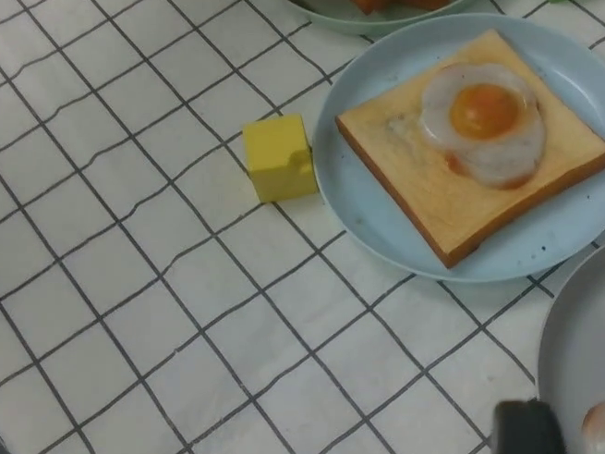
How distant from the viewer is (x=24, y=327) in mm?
489

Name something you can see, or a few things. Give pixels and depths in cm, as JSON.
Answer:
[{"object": "light-blue plate", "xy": [570, 228], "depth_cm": 45.9}, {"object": "yellow cube", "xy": [278, 158], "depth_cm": 47.7}, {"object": "fried egg", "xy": [481, 122], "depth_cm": 47.5}]

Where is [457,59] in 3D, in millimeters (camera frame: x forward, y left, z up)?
(514, -95, 103)

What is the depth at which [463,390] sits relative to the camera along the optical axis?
1.396 feet

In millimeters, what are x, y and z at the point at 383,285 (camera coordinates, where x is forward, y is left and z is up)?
(463, -45, -32)

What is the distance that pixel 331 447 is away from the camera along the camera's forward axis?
1.388 feet

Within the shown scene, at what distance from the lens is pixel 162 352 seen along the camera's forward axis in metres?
0.466

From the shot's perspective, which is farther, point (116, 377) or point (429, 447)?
point (116, 377)

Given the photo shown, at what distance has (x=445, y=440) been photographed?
415 millimetres

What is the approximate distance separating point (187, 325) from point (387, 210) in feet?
0.430

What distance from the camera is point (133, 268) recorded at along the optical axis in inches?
19.53

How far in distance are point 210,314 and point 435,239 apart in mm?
132

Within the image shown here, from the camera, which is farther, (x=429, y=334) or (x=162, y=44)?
(x=162, y=44)

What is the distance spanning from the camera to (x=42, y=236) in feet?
1.701

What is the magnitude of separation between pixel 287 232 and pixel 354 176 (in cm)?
5.3

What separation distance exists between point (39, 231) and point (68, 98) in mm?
100

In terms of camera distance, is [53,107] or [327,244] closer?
[327,244]

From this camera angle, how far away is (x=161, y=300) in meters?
0.482
